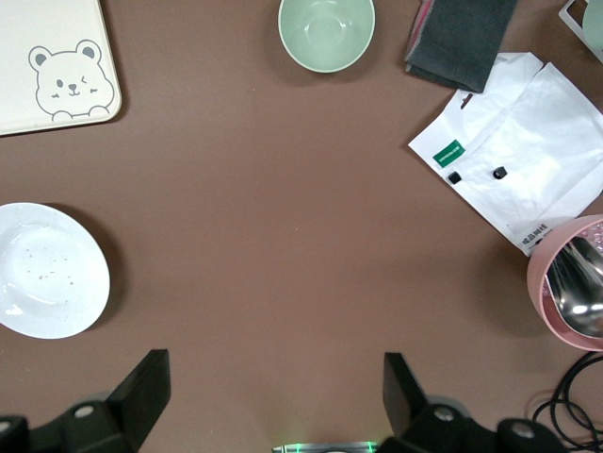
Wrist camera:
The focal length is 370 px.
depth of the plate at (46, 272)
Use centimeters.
59.2 cm or so.

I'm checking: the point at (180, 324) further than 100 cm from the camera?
no

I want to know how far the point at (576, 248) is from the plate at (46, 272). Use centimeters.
About 81.4 cm.

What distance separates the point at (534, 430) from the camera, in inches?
Around 3.7 in.

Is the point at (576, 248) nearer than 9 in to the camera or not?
no

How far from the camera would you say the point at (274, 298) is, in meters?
0.604 m, roughly.

